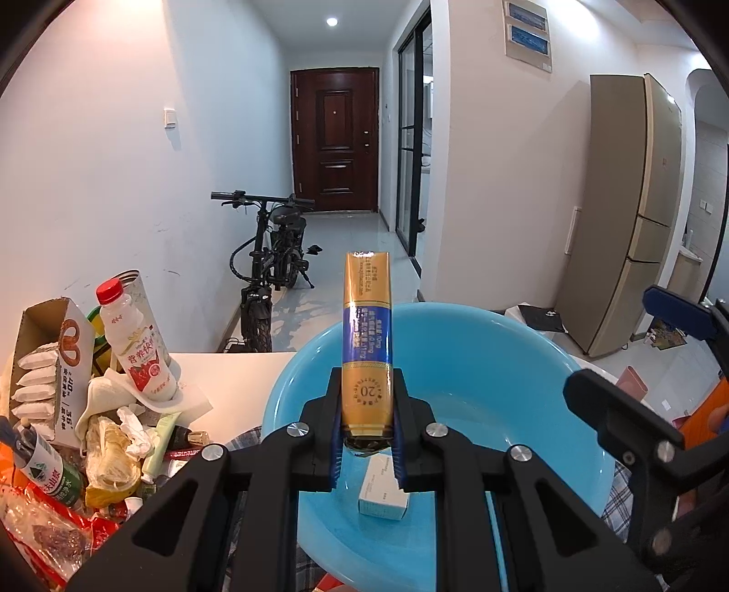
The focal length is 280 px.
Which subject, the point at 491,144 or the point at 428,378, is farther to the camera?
the point at 491,144

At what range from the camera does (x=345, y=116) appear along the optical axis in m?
3.108

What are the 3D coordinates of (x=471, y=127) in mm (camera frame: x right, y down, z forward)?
(533, -862, 1091)

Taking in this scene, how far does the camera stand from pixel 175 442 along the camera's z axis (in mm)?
260

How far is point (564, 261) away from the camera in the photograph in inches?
59.12

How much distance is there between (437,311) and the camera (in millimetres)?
315

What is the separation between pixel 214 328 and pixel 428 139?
215.8cm

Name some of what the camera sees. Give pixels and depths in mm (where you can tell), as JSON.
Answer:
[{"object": "red-capped drink bottle", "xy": [136, 346], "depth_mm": 265}, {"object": "small white box", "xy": [382, 494], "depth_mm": 195}, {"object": "table", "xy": [236, 391], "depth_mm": 356}, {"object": "black bicycle", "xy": [269, 269]}, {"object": "blue basin", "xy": [524, 363], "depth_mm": 273}, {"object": "gold-and-blue carton", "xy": [367, 338], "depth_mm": 102}]

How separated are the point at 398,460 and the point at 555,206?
1.792m

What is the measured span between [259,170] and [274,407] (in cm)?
240.5

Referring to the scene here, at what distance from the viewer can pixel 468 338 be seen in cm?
31.2

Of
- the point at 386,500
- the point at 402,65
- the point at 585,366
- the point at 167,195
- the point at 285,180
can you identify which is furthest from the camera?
the point at 285,180

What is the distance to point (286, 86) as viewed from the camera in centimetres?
258.7

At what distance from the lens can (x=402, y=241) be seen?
9.381 ft

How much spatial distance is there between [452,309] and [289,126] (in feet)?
12.252

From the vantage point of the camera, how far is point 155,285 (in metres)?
0.858

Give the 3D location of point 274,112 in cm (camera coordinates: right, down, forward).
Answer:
(-90.5, -197.3, 228.0)

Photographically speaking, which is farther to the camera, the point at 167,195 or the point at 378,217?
the point at 378,217
